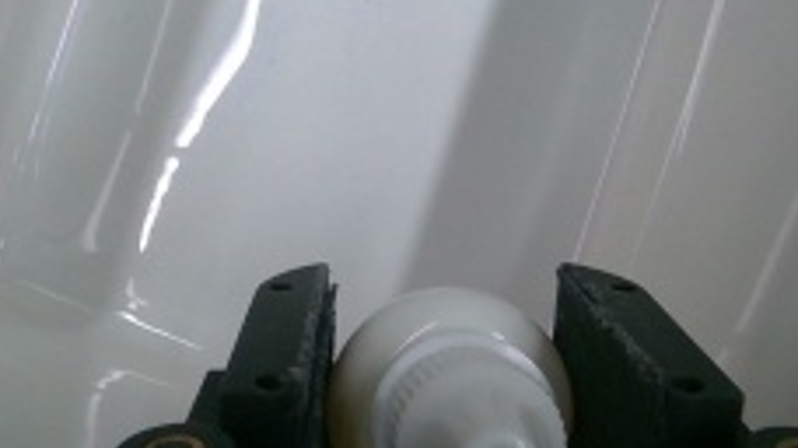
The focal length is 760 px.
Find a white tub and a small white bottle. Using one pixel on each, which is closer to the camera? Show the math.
White tub: pixel (50, 92), depth ≈ 21.0 cm
Small white bottle: pixel (446, 400), depth ≈ 8.2 cm
Depths: 8.2 < 21.0
Closer: small white bottle
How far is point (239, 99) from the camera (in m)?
0.21
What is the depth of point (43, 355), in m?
0.21
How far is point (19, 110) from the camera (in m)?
0.21
